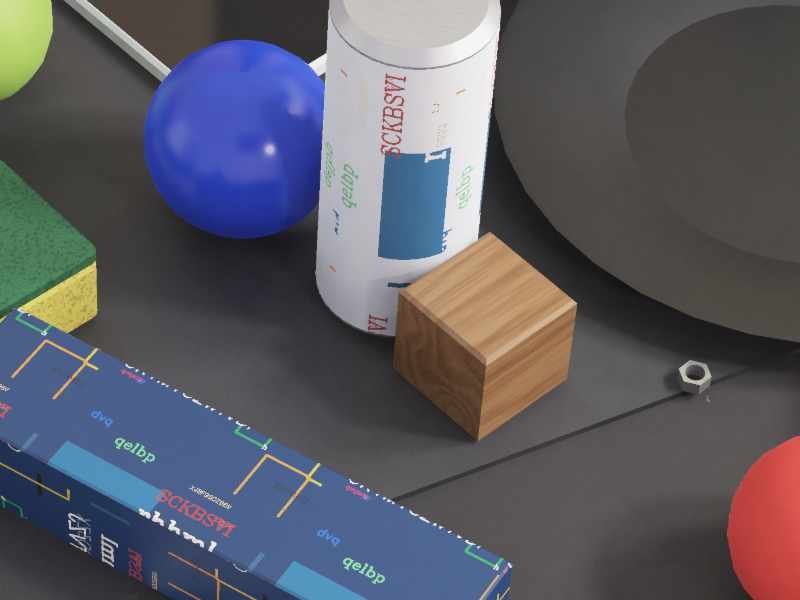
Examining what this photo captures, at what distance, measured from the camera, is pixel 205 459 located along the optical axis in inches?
40.37

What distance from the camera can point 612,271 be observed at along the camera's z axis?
111.1cm

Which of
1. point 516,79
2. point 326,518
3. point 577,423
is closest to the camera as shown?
point 326,518

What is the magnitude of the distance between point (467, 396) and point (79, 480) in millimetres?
133

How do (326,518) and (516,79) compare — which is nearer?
(326,518)

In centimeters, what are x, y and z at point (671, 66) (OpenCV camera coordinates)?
(9.7, -8.4, 119.6)

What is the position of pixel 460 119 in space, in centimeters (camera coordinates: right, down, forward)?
(1.9, -5.6, 103.4)

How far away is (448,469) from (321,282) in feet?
0.267

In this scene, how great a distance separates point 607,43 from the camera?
119.5 centimetres

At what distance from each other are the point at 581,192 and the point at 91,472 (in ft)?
0.711

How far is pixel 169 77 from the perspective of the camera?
43.65 inches

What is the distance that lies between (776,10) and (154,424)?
0.317 metres

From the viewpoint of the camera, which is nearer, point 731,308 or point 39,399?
point 39,399

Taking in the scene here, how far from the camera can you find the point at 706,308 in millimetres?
1103

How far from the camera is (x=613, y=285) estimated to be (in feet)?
3.708

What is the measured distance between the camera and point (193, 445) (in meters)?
1.029

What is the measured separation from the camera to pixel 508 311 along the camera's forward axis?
1.066 metres
